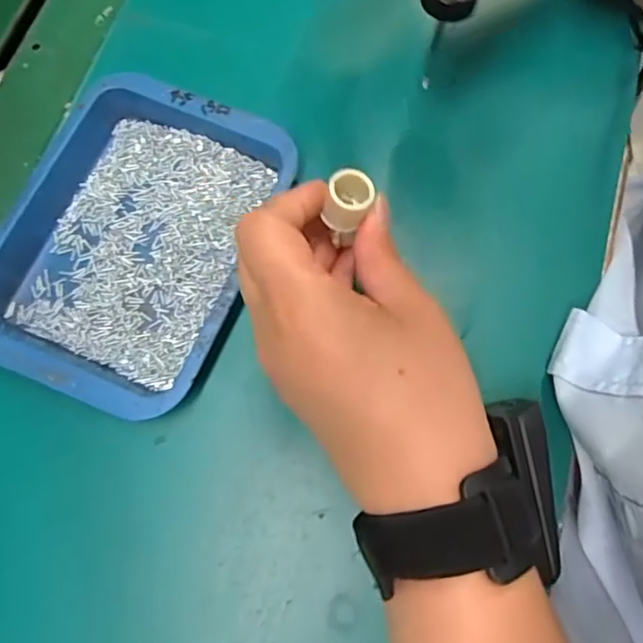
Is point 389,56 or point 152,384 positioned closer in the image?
point 152,384

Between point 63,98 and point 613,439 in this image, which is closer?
point 613,439

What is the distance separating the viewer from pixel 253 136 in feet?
0.963

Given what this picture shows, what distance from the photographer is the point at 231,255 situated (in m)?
0.300

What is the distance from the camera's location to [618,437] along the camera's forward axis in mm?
217

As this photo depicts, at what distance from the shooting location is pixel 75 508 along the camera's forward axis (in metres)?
0.636

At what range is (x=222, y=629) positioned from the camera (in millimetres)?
598

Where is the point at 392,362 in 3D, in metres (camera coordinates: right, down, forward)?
(0.024, 0.013, 0.197)

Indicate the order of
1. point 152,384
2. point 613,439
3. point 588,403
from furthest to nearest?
point 152,384 → point 588,403 → point 613,439

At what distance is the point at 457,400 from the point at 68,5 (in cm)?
32.6

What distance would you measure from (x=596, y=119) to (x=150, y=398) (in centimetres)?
28.2

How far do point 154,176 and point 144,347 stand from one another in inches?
3.61

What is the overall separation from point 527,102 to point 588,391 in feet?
0.570

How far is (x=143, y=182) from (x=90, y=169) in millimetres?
31

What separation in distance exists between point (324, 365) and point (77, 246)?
0.174m

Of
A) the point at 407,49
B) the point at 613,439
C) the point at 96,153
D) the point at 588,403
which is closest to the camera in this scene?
the point at 613,439

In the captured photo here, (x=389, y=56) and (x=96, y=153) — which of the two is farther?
(x=389, y=56)

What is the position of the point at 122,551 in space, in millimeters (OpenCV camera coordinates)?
(-202, 233, 634)

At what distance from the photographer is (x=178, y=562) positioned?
0.639 meters

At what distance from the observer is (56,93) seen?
328 millimetres

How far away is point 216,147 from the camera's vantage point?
30.6 cm

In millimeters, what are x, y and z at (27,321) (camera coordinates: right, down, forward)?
(-144, -1, 297)

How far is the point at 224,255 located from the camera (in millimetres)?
300
